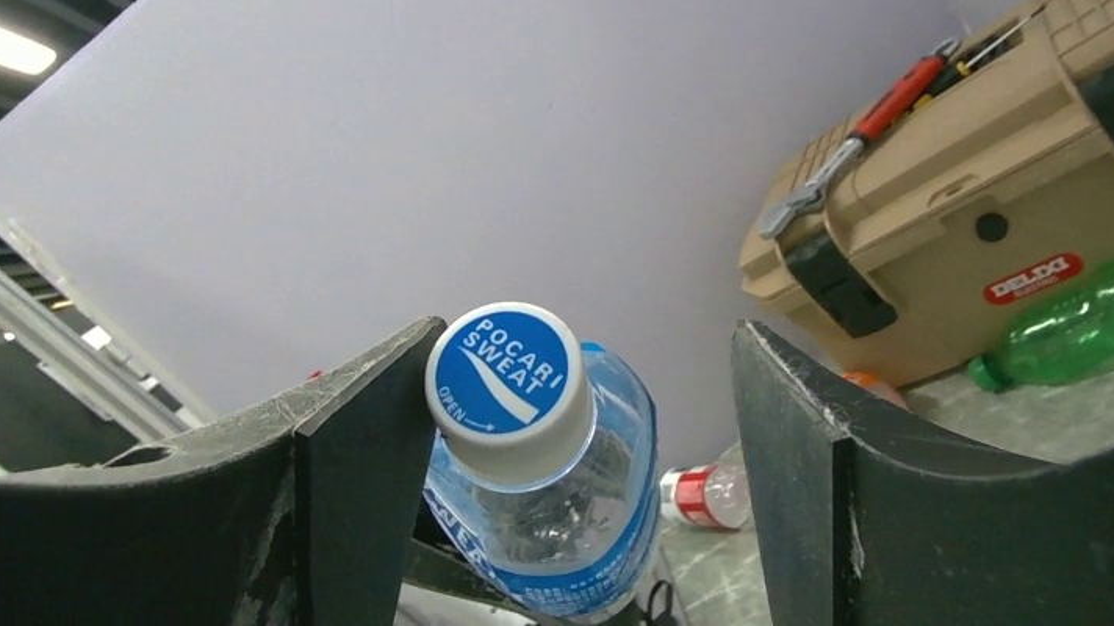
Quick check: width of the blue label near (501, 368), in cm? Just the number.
2.3

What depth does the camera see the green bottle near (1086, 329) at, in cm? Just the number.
50.9

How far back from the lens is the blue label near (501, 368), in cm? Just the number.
12.3

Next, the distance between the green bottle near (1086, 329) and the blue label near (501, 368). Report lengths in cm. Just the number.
54.0

